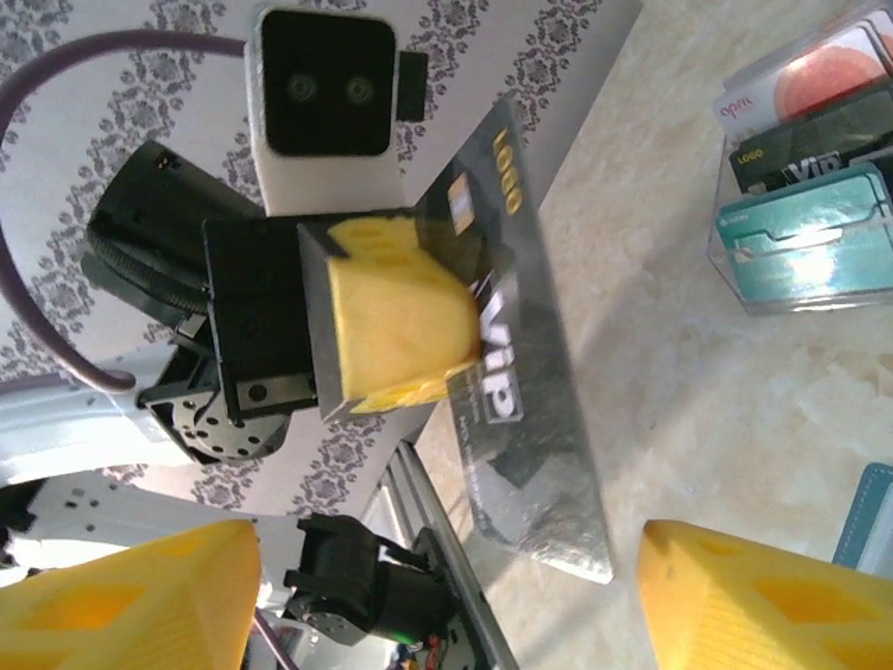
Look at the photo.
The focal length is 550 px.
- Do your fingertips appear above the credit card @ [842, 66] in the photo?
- no
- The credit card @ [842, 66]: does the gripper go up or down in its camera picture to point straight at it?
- up
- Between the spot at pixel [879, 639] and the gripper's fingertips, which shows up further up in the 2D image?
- the gripper's fingertips
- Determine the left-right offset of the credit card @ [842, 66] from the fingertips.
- right 0.19 m
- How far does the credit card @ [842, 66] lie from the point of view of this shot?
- approximately 0.26 m
